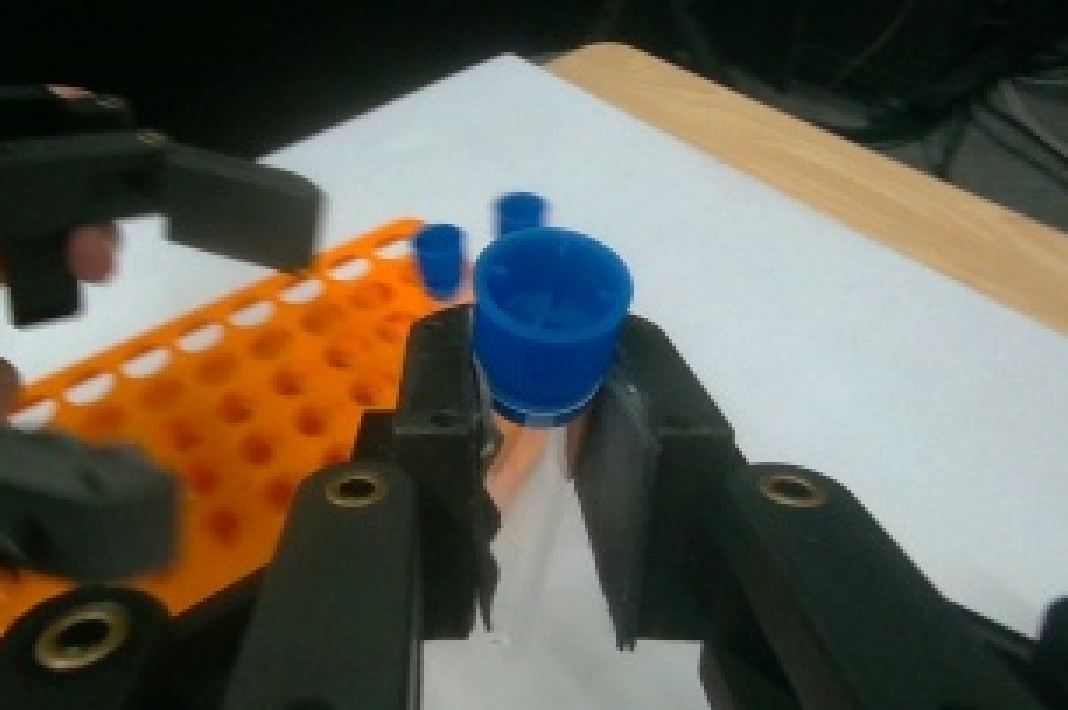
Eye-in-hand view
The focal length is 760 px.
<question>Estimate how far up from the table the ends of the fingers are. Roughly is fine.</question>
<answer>The drop is 168 mm.</answer>
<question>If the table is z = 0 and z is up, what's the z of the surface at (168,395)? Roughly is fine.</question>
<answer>It's 47 mm up.</answer>
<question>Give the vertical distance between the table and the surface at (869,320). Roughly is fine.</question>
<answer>It's 0 mm up.</answer>
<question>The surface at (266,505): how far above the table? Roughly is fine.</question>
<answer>It's 47 mm up.</answer>
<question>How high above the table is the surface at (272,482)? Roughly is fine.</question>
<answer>It's 47 mm up.</answer>
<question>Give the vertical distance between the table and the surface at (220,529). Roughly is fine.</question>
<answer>It's 47 mm up.</answer>
